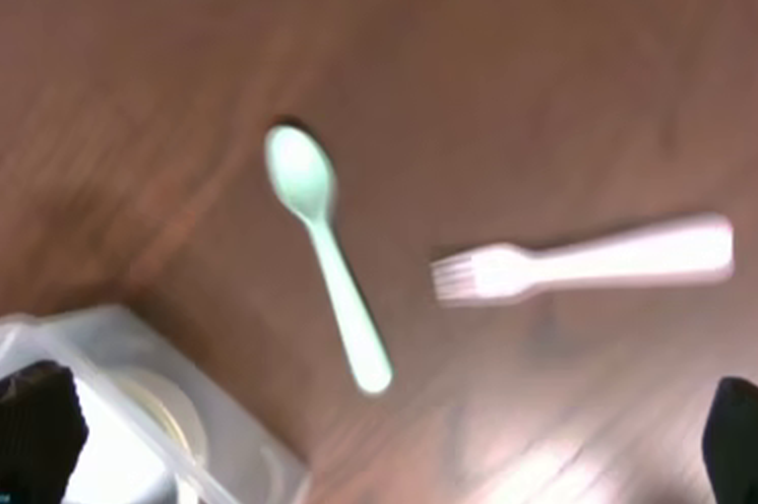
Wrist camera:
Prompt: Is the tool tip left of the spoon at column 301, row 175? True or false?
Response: False

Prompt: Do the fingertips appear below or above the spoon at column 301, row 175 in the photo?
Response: In the photo, the fingertips are below the spoon at column 301, row 175.

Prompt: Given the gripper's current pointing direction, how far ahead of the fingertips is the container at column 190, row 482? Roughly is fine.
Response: I'd say 15 cm.

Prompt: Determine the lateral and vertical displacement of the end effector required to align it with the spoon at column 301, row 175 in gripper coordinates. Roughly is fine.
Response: Move 5 cm to the left and 8 cm down.

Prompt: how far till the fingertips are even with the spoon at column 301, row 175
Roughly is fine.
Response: Close to 28 cm.

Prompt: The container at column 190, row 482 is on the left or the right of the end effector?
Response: Left, judging by the image.

